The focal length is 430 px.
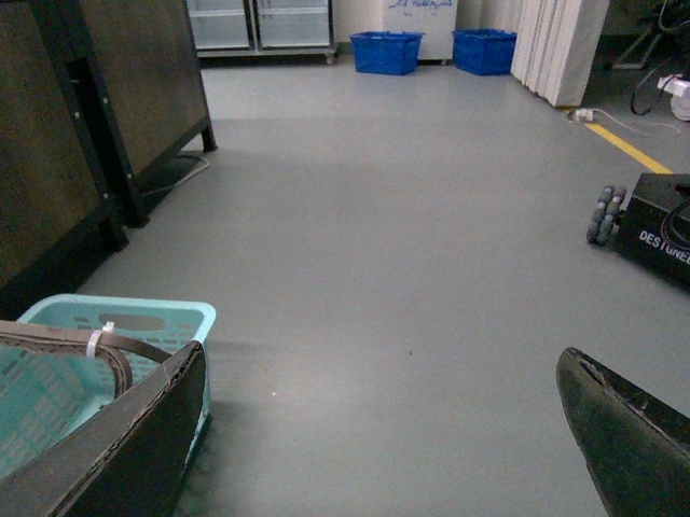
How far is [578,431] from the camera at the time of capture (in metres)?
0.09

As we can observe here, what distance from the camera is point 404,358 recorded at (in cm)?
78.2

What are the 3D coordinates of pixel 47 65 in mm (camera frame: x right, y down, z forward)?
(-624, -417, 892)

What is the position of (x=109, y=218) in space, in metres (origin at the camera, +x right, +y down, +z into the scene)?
(-0.599, -0.116, 1.084)

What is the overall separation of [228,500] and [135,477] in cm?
59.8

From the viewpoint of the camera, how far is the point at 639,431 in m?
0.07

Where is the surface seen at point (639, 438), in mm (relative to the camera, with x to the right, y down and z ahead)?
(52, 31, 75)

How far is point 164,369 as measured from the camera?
0.284 feet

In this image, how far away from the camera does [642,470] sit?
2.95 inches

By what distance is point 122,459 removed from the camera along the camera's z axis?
68 mm

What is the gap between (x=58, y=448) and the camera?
6.6 cm

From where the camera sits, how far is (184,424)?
8.6 cm

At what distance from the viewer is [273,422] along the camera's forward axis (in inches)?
26.69

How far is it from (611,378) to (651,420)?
12 millimetres
